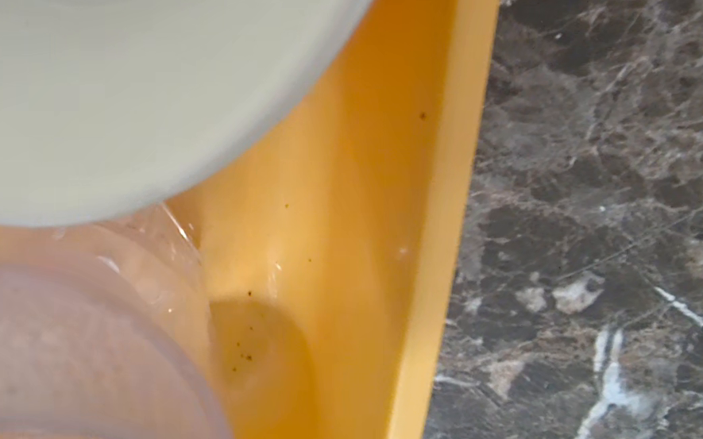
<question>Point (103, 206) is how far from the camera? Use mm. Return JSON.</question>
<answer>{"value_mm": 70}</answer>
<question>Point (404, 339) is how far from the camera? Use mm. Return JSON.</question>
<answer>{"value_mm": 116}</answer>
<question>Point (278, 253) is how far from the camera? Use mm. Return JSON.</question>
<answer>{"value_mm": 177}</answer>
